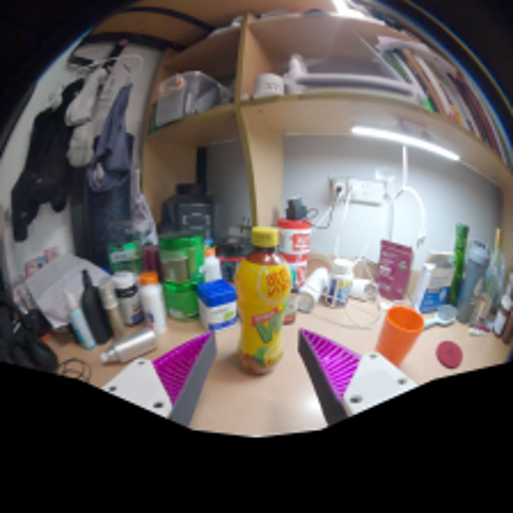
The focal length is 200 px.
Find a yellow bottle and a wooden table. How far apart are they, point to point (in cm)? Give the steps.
Yellow bottle: at (264, 301), depth ≈ 21.9 cm
Wooden table: at (253, 395), depth ≈ 22.5 cm
Difference in the image plane ≈ 14.1 cm
Depth difference = 22.5 - 21.9 = 0.6 cm
Distance = √(difference in the image plane² + depth difference²) = √(14.1² + 0.6²) = 14.1 cm
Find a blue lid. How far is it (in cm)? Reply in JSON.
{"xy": [216, 291], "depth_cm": 34.9}
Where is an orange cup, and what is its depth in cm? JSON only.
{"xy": [404, 335], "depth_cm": 20.7}
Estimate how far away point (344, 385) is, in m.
0.071
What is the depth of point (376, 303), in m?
0.454
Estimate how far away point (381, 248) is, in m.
0.466
